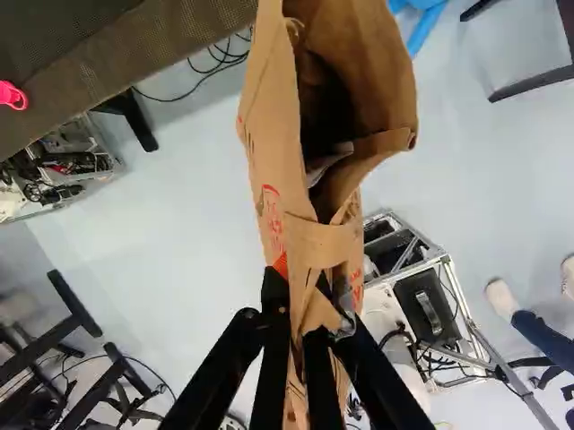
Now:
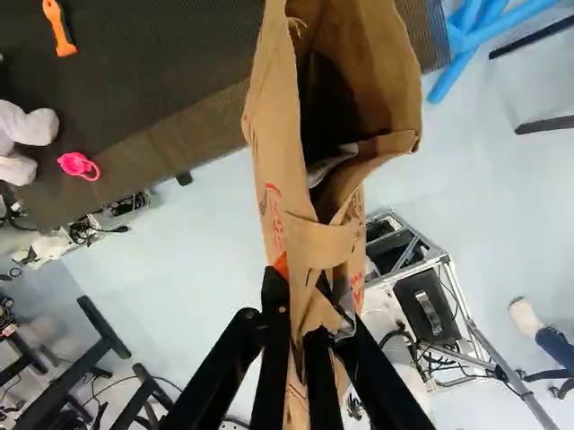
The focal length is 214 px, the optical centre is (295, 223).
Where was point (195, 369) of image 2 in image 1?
[167, 349]
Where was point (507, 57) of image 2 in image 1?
[478, 18]
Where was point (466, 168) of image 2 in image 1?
[439, 138]
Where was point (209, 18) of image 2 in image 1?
out of view
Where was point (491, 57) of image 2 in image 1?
[462, 19]
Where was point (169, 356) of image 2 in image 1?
[141, 336]
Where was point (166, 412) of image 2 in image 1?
[139, 395]
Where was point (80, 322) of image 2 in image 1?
[51, 297]
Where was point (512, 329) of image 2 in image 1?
[489, 312]
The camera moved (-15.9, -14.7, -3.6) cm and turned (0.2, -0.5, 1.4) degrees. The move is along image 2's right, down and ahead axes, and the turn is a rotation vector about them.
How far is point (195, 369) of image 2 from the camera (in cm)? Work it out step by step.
In image 1: (167, 349)
Lens distortion: small
Without the rotation = (167, 349) rotated by (-0.2, 0.5, -1.4) degrees = (172, 352)
Shift in x = 172 - 195 = -23 px
Pixels from centre = 172 - 295 = -123 px
Depth = (focal length * move right - pixels from centre * move ahead) / shift = (214 * (-15.9) - (-123) * (-3.6)) / (-23) = (-3402.6 - 442.8) / (-23) = -3845.4 / (-23) = 167.2 cm
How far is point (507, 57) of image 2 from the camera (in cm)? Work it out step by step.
In image 1: (478, 18)
Lens distortion: too large to triangulate
Estimated depth ≈ 86.9 cm
